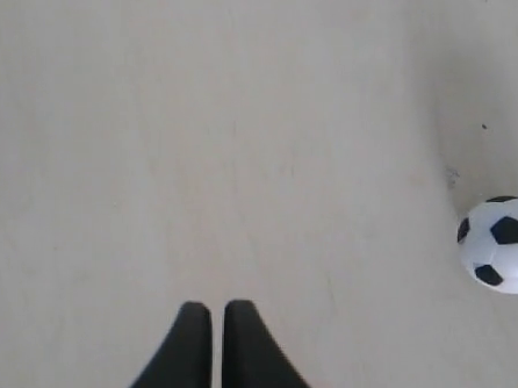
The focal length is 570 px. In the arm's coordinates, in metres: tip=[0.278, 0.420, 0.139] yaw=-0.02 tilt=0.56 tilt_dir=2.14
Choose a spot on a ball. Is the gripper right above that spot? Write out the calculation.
Ball: pixel (509, 237)
Where the gripper would land: (315, 295)
Gap right in the image: about 0.070 m
Gap up in the image: about 0.024 m
Image right, in the arm's axes = (cos(yaw), sin(yaw)) = (cos(-0.02), sin(-0.02)) = (1.000, -0.020)
Image up, in the arm's axes = (-sin(yaw), cos(yaw)) = (0.020, 1.000)
Move = gap right * image right + gap up * image up = 0.070 * (1.000, -0.020) + 0.024 * (0.020, 1.000) = (0.070, 0.023) m
Goal = tip + move = (0.278, 0.420) + (0.070, 0.023) = (0.348, 0.443) m
Length of the move = sqrt(0.070^2 + 0.023^2) = 0.074 m
Lined up (within 0.02 m)? 0.074 >= 0.02, so no
